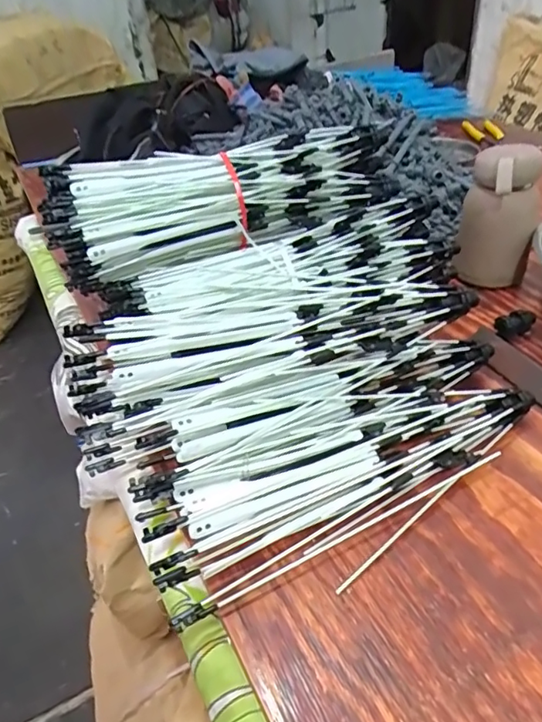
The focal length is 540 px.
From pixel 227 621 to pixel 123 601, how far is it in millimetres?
433

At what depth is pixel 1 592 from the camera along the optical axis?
121.9cm

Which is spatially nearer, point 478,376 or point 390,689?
point 390,689

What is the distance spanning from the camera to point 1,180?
2.23m

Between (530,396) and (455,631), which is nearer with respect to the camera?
(455,631)

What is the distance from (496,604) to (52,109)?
4.046ft

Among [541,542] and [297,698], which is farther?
[541,542]

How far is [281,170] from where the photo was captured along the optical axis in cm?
51.8

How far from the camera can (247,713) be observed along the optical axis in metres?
0.32

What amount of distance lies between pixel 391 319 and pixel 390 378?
5.6 centimetres

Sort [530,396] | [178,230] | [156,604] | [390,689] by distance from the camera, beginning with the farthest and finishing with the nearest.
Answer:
[156,604], [178,230], [530,396], [390,689]

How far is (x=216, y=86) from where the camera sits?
1101 millimetres

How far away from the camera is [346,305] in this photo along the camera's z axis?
0.42 meters

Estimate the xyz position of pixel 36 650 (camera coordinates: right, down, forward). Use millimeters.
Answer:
(-478, 591, 1103)

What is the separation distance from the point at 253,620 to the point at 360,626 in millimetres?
67

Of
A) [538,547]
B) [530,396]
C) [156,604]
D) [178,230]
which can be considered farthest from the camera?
[156,604]

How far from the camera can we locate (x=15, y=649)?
1.11 meters

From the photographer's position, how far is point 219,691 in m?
0.33

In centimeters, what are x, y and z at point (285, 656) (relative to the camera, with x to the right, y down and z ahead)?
(0.9, 17.7, 32.5)

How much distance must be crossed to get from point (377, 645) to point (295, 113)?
0.79 meters

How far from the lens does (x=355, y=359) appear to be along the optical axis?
1.427 ft

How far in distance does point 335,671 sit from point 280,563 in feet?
0.24

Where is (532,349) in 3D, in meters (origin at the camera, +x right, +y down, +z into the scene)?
(0.260, -0.012, 0.538)
